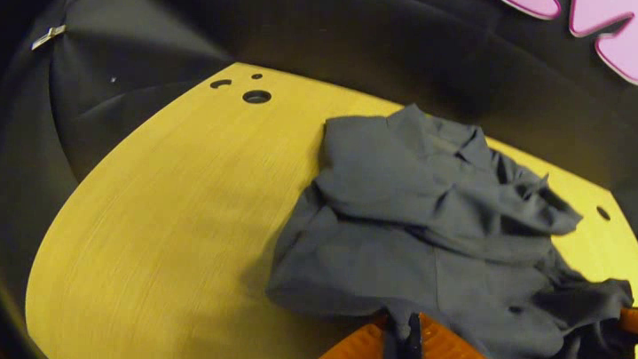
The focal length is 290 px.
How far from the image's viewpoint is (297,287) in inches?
9.82

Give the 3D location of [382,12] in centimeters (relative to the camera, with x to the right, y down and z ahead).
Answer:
(7.8, -31.1, 38.5)

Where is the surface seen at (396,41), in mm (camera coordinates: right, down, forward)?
(115, -274, 428)

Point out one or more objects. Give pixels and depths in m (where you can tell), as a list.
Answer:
- yellow wooden table (147, 268)
- shirt (422, 242): 0.314 m

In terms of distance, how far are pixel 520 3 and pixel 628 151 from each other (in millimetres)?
500

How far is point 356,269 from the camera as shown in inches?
10.88

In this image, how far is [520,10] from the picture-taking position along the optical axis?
0.897 feet

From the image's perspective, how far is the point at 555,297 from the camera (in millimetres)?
212

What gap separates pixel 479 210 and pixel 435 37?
328 millimetres

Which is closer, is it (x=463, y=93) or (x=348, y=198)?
(x=348, y=198)

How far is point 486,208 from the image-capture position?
332mm

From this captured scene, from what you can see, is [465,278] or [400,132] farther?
[400,132]

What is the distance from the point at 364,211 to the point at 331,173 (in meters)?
0.070

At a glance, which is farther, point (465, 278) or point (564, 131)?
point (564, 131)

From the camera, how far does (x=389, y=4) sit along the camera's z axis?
367mm

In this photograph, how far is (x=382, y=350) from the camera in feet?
0.307

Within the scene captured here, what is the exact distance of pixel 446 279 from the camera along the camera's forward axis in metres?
0.275

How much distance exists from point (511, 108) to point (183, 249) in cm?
60.1
